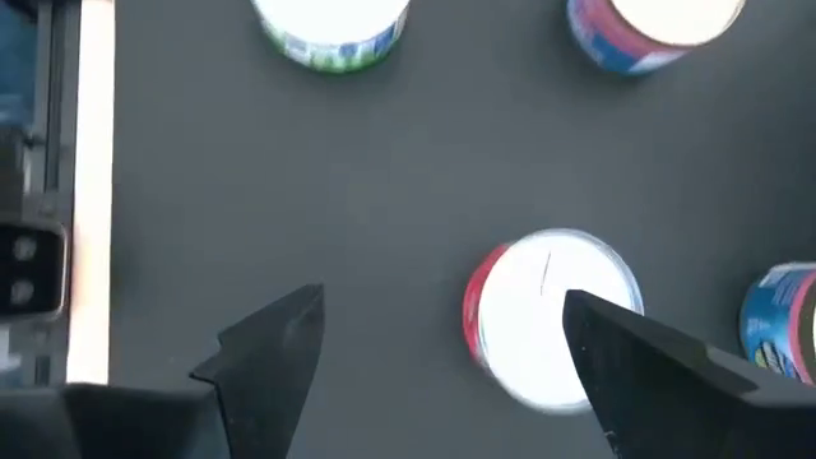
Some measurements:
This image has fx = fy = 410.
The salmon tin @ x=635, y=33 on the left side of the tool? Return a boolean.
false

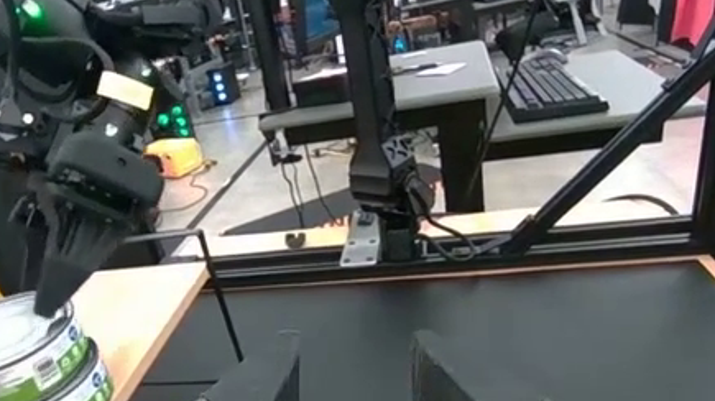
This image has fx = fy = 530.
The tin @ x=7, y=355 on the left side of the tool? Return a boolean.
true

